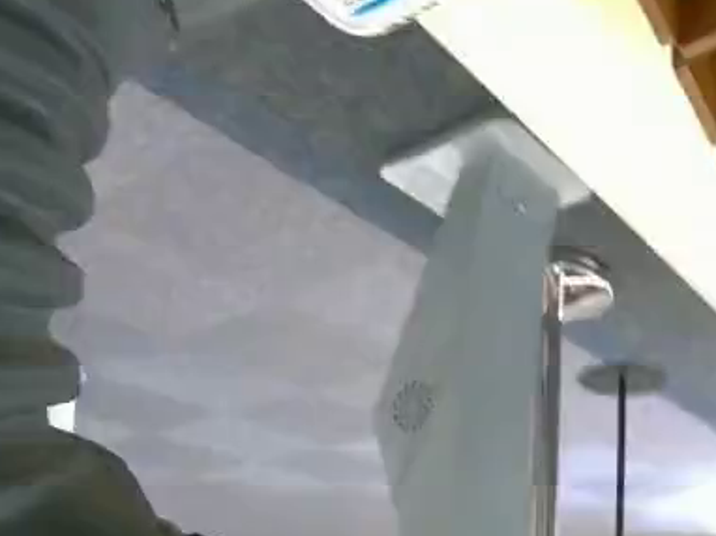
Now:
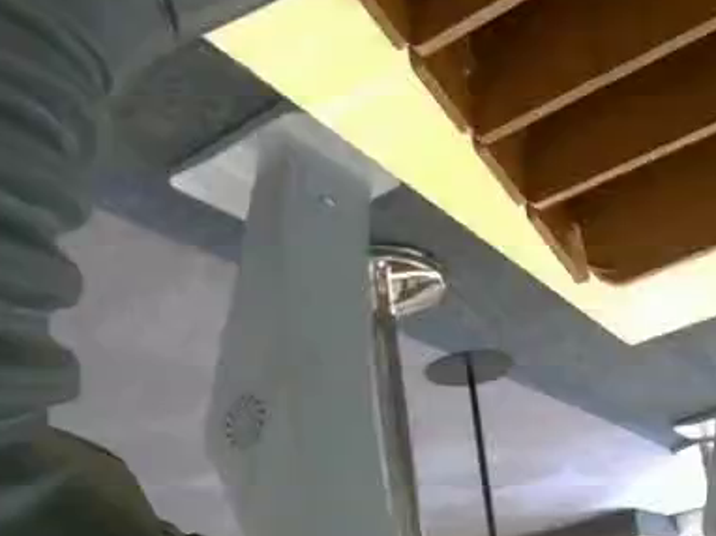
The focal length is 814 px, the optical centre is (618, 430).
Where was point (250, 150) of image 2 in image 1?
[456, 151]
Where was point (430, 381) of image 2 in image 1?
[583, 387]
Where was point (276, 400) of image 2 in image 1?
[445, 390]
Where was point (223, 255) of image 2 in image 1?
[416, 247]
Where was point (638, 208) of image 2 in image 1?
out of view
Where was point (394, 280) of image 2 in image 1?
[565, 285]
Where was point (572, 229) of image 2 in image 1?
out of view
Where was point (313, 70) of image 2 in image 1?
[580, 121]
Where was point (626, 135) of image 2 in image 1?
out of view
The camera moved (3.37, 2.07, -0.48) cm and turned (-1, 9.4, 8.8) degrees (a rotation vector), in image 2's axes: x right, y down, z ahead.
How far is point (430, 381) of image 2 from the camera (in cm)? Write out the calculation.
Same point in image 1: (583, 387)
Lens distortion: small
With the camera's turn undone = (583, 387) rotated by (1, -9.4, -8.8) degrees = (440, 388)
Parallax in x = 440 - 430 = 10 px
Pixels from centre = 440 - 618 = -178 px
Depth = (focal length · move right - pixels from centre · move ahead) / parallax = (814 · 3.37 - (-178) · (-0.48)) / 10 = (2743.18 - 85.44) / 10 = 2657.74 / 10 = 265.8 cm
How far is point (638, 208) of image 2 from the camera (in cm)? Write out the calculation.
Same point in image 1: out of view, so can't triangulate
Depth by eye ≈ 23.7 cm
